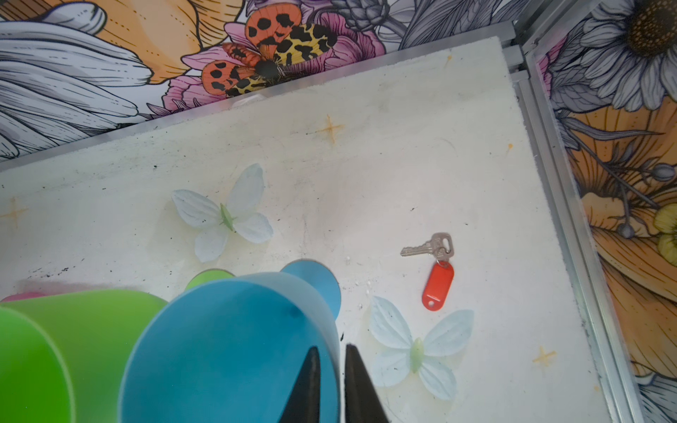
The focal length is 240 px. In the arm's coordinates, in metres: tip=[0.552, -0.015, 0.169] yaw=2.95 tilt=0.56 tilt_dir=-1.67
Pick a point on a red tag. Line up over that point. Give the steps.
Red tag: at (440, 278)
Going straight down, the gripper lands at: (342, 288)
Error right in the picture: about 0.101 m
Error up in the picture: about 0.011 m
Picture right, in the arm's axes = (cos(yaw), sin(yaw)) = (cos(2.95), sin(2.95)) = (-0.982, 0.190)
Picture up, in the arm's axes = (-sin(yaw), cos(yaw)) = (-0.190, -0.982)
Move = error right * picture right + error up * picture up = 0.101 * (-0.982, 0.190) + 0.011 * (-0.190, -0.982) = (-0.101, 0.008) m
Goal = tip + move = (0.552, -0.015) + (-0.101, 0.008) = (0.451, -0.007) m
Length of the move = sqrt((-0.101)^2 + 0.008^2) = 0.101 m
Lined up already (within 0.02 m)? 0.101 >= 0.02, so no
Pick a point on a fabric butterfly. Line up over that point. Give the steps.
Fabric butterfly: at (290, 43)
Going straight down, the gripper lands at: (342, 288)
Error right in the picture: about -0.053 m
Error up in the picture: about 0.234 m
Picture right, in the arm's axes = (cos(yaw), sin(yaw)) = (cos(2.95), sin(2.95)) = (-0.982, 0.190)
Picture up, in the arm's axes = (-sin(yaw), cos(yaw)) = (-0.190, -0.982)
Move = error right * picture right + error up * picture up = -0.053 * (-0.982, 0.190) + 0.234 * (-0.190, -0.982) = (0.008, -0.240) m
Goal = tip + move = (0.552, -0.015) + (0.008, -0.240) = (0.560, -0.255) m
Length of the move = sqrt(0.008^2 + (-0.240)^2) = 0.240 m
Lined up already (within 0.02 m)? 0.240 >= 0.02, so no
